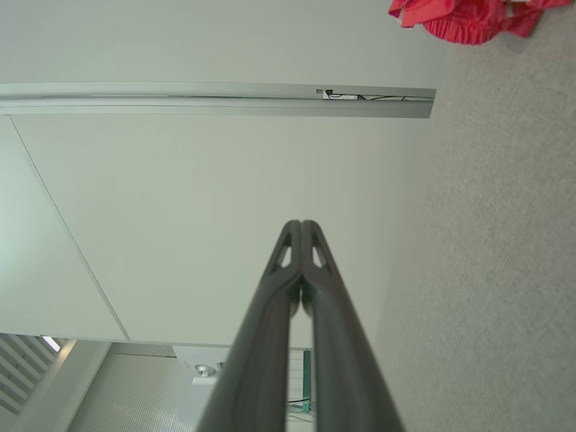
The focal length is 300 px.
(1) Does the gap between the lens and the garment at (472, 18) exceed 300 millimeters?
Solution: no
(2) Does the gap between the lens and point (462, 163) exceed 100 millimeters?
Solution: yes
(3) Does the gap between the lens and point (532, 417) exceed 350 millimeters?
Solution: no
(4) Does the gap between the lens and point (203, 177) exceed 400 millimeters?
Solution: yes
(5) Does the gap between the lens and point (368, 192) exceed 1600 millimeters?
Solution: no
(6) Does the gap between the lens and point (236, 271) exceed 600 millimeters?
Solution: yes
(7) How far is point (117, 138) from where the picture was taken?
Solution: 735 millimeters
